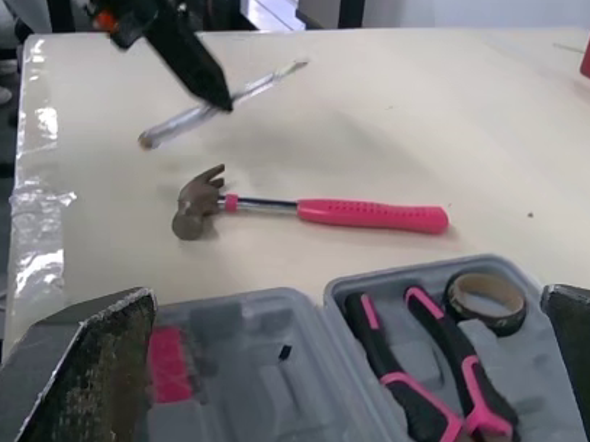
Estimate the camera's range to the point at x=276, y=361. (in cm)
The point at x=276, y=361 sits about 26.0 cm away.
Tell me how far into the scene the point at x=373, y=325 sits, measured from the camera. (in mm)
276 mm from the camera.
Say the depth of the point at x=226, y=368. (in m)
It's 0.257 m away.
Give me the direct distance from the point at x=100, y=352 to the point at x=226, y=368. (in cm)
Roughly 19.0 cm.
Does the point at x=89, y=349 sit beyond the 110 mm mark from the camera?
No.
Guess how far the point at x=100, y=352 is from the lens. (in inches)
That's 2.9 in.
